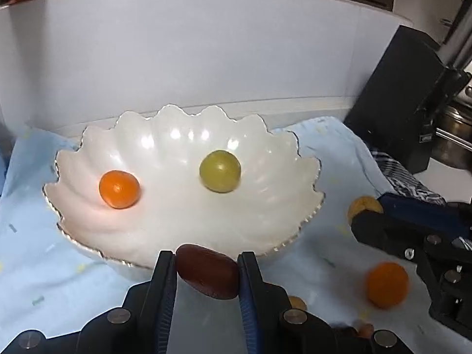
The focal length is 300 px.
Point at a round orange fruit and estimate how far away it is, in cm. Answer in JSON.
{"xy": [119, 188], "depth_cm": 31.0}
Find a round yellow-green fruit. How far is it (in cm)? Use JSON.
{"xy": [220, 171], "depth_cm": 33.4}
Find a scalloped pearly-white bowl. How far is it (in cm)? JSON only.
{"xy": [190, 134], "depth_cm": 41.0}
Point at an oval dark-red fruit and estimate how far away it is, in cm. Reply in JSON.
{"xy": [208, 276], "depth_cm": 11.5}
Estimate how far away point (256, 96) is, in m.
0.47
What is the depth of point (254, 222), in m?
0.32
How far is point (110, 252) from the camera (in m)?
0.26
